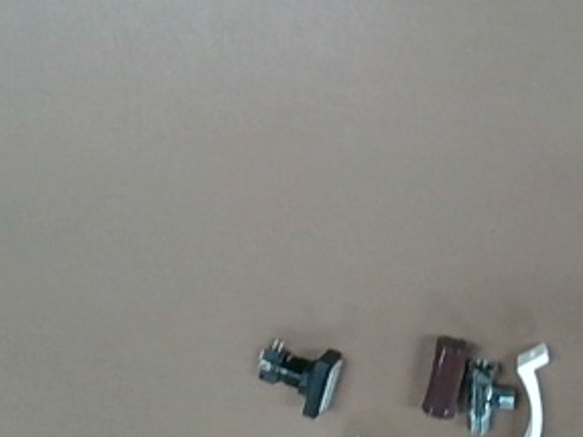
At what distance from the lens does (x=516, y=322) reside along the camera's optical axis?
24.30 inches

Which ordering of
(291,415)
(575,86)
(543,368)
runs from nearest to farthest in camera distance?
1. (575,86)
2. (543,368)
3. (291,415)

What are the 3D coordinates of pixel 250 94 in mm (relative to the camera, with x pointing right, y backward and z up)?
(-30, -625, 97)

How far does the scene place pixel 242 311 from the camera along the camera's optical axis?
2.170 ft

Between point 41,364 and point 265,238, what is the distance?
23.0 cm

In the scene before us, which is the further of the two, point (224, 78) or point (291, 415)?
point (291, 415)

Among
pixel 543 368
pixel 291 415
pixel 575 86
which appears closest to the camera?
pixel 575 86

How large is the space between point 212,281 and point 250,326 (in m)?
0.05

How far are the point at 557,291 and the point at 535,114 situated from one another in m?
0.14

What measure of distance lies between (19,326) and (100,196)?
139mm

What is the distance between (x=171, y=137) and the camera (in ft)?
2.11

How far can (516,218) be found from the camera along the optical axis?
0.60 metres

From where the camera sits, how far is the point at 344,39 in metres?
0.60

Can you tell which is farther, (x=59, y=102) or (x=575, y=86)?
(x=59, y=102)

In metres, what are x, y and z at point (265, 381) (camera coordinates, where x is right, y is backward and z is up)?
(-0.021, -0.668, -0.137)

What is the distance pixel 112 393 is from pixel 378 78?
352mm

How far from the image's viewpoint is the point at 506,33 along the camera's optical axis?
0.58 m

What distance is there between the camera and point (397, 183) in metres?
0.61

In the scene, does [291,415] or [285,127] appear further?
[291,415]

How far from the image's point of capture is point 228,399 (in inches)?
26.74

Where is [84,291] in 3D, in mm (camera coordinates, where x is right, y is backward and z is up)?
(-171, -685, -61)

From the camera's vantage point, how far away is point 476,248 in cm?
61.2

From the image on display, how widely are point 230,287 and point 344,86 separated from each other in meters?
0.19
